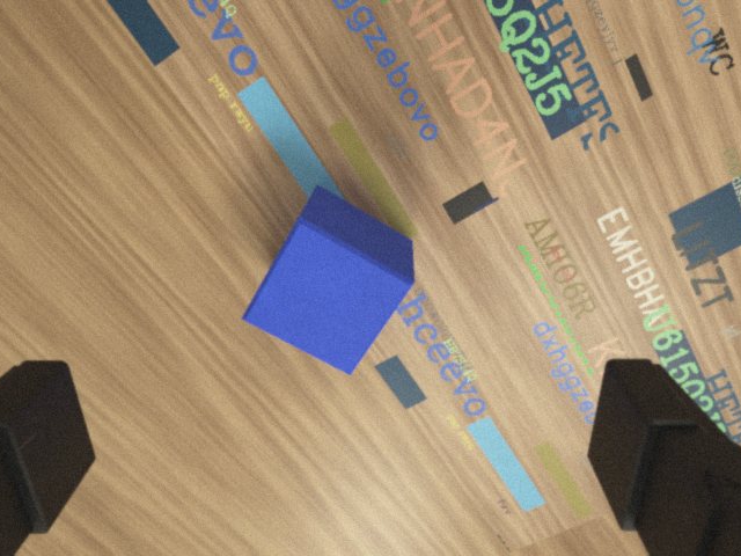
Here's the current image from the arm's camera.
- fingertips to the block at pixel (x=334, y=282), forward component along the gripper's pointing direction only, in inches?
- 2.0 inches
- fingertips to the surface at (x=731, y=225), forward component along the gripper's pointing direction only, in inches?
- 3.4 inches
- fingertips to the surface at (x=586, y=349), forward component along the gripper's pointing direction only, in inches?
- 3.4 inches
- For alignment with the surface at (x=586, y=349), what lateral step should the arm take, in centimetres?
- right by 8.7 centimetres
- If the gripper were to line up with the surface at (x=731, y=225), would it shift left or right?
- right
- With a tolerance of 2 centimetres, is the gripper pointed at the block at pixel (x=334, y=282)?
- yep
